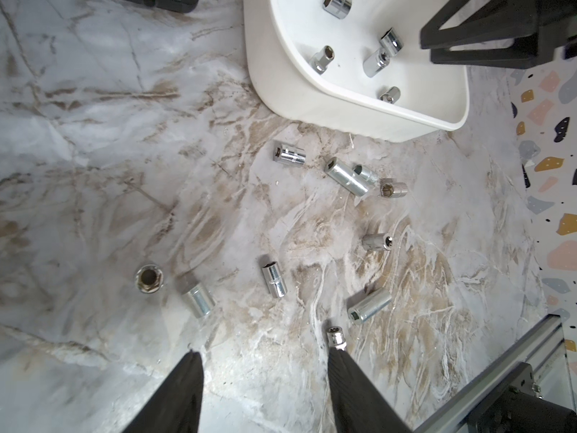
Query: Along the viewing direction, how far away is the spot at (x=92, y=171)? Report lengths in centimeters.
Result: 14.2
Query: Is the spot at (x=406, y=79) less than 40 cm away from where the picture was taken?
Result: yep
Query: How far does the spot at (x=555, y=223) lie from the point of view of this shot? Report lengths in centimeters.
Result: 56.0
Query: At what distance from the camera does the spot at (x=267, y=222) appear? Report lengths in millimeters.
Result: 205
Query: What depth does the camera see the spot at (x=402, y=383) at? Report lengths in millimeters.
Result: 274
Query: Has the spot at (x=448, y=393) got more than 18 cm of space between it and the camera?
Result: yep
